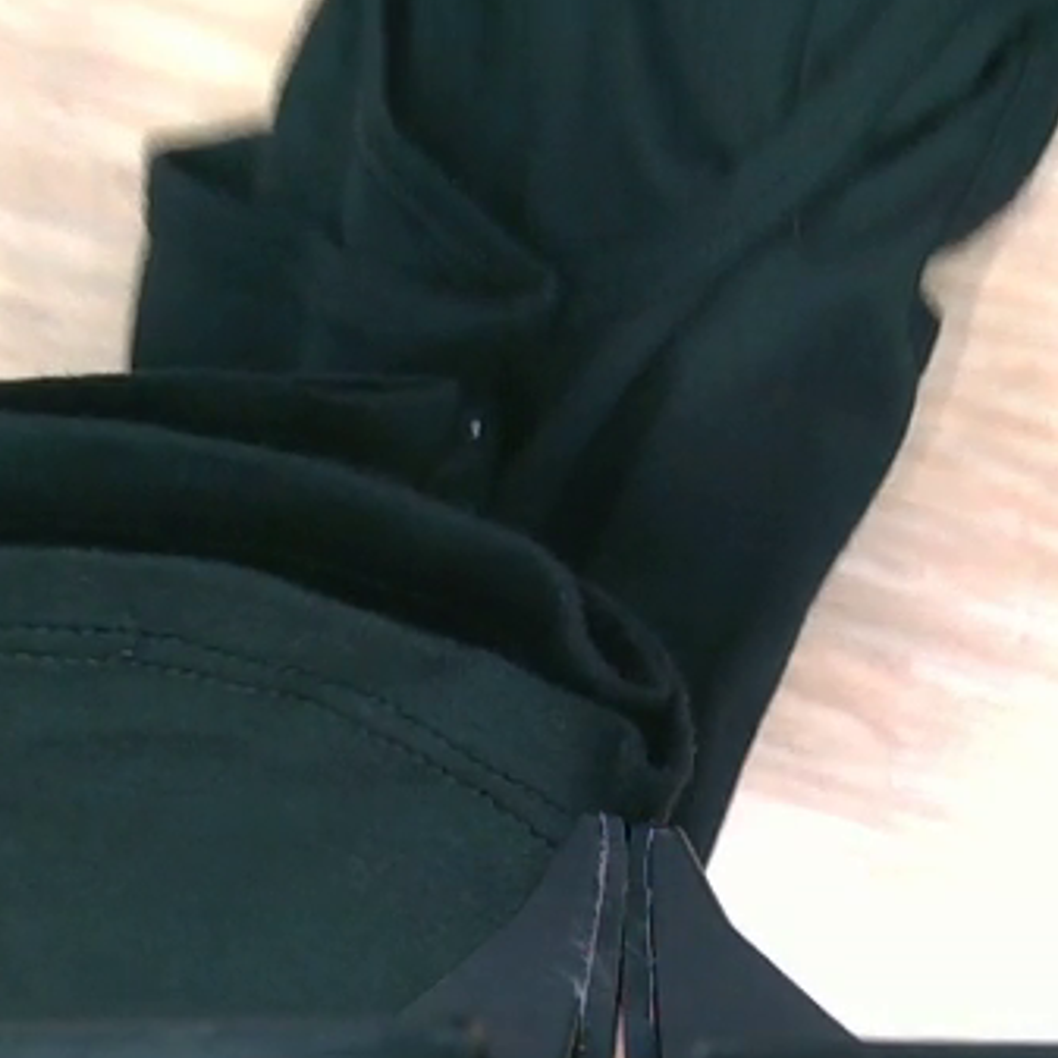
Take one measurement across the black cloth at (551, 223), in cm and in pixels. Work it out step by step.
Real size ≈ 14.4 cm
Endpoints: (280, 93), (911, 396)
Size in pixels = √((911 − 280)² + (396 − 93)²) = 700 px
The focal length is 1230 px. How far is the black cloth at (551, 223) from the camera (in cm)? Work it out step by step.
Depth = focal length × real size / size in pixels = 1230 × 14.4 / 700 = 25.3 cm
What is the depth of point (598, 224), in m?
0.247
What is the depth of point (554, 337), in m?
0.249
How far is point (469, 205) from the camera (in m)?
0.245
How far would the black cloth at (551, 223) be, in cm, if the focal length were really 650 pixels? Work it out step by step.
Depth = focal length × real size / size in pixels = 650 × 14.4 / 700 = 13.4 cm
